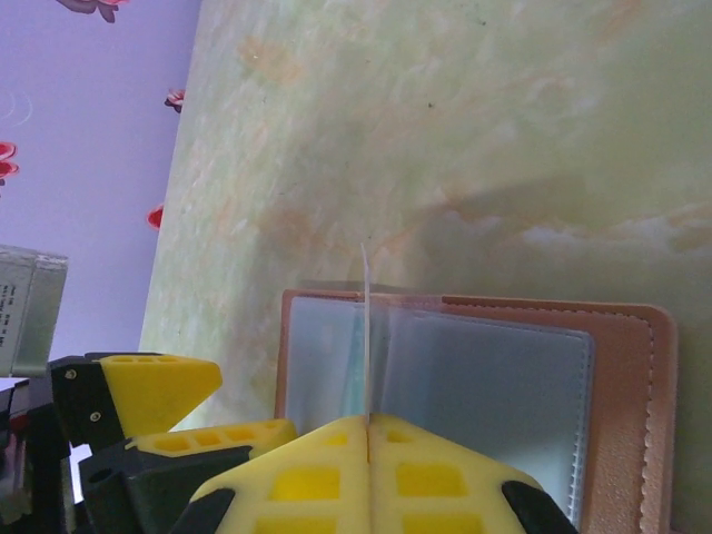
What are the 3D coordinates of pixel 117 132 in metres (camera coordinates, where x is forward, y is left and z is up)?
(0.584, 0.329, 0.183)

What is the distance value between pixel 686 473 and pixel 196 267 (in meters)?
0.361

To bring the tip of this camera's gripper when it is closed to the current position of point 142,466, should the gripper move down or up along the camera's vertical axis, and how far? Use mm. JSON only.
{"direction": "down", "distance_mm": 21}

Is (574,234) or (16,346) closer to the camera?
(574,234)

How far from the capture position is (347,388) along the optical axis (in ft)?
0.509

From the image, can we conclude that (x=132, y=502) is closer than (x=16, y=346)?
Yes

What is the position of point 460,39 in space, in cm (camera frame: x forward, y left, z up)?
(14.9, -3.5, 7.9)

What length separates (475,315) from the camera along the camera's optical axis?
11.9 centimetres

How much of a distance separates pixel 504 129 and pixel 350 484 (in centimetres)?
10.6

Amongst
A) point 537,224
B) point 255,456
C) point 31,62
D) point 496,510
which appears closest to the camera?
point 496,510

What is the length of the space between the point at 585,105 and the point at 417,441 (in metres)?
0.091

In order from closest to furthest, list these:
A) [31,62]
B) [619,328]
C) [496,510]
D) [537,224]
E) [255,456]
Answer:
[496,510]
[619,328]
[537,224]
[255,456]
[31,62]

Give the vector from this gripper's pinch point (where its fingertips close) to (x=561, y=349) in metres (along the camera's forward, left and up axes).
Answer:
(0.005, -0.044, 0.018)

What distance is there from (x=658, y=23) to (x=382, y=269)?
0.105 meters

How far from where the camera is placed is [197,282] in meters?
0.365

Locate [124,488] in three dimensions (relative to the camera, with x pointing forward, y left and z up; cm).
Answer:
(12.3, 6.7, -6.3)

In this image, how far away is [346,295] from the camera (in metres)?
0.169

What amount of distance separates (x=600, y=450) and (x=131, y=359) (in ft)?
0.754

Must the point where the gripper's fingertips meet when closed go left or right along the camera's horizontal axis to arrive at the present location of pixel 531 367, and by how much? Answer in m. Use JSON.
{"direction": "right", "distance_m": 0.039}

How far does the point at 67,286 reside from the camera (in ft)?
1.822

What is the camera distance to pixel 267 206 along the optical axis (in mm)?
267

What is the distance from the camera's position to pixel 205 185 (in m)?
0.399

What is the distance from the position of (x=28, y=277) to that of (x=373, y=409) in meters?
0.123

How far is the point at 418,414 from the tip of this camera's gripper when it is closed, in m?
0.040

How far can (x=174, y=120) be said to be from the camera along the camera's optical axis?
62.4cm

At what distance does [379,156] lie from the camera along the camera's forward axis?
0.177 meters

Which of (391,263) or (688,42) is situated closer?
(688,42)
